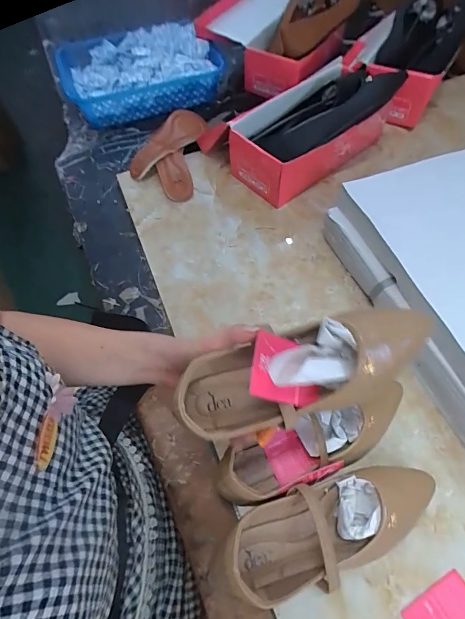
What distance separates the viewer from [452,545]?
15.63 inches

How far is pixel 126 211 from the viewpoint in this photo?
0.657 metres

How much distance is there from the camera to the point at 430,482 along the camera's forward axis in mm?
404

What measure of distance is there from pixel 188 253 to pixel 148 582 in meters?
0.424

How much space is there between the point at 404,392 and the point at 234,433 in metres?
0.260

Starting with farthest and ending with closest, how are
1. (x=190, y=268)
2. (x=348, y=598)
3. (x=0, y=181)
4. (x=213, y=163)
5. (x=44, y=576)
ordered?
(x=0, y=181) → (x=213, y=163) → (x=190, y=268) → (x=348, y=598) → (x=44, y=576)

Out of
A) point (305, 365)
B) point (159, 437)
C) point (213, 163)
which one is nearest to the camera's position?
point (305, 365)

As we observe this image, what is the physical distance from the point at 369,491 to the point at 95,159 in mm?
725

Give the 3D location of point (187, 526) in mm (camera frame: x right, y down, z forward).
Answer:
(-50, 241, 422)

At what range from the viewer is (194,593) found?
44.7 centimetres

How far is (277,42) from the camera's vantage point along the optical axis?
690 millimetres

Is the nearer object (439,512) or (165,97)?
(439,512)

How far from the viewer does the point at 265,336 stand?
1.070 feet

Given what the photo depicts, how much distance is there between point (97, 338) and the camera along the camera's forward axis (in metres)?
0.410

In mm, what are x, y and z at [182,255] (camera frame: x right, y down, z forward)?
(-79, -84, 597)

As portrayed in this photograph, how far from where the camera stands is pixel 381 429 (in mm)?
440

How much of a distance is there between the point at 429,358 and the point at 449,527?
18.2 centimetres

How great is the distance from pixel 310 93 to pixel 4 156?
1426 millimetres

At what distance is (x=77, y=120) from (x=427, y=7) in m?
0.779

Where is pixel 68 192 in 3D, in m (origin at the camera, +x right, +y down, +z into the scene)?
(-0.300, -0.215, 0.696)

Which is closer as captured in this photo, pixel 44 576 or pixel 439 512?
pixel 44 576

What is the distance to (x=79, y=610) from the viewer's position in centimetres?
25.3
